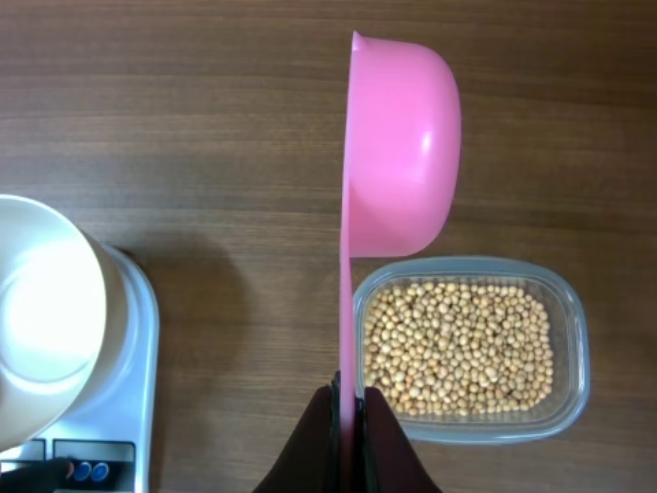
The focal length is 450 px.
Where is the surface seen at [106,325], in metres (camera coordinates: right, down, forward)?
(-0.141, 0.050, 0.288)

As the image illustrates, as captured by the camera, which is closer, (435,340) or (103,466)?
(435,340)

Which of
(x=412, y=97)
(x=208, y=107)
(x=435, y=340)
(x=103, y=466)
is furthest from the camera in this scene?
(x=208, y=107)

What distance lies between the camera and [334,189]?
1.311 ft

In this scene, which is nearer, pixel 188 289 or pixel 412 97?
pixel 412 97

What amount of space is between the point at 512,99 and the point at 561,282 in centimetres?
19.3

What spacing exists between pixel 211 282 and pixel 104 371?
0.366ft

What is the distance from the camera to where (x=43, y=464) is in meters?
0.34

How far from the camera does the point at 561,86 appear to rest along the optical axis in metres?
0.40

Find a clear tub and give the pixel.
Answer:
[572,329]

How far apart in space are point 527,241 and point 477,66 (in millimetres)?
172

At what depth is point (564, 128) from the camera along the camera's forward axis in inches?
15.41

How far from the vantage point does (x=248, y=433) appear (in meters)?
0.36

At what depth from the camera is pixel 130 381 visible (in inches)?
14.10

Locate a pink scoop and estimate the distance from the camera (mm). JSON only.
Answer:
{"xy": [403, 152], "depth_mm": 117}

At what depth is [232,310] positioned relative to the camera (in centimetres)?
38.5

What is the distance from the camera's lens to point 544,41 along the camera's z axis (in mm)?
410

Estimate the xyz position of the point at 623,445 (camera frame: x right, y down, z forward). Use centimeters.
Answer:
(23.4, 15.8, 33.7)

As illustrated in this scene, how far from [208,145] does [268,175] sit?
0.07 metres
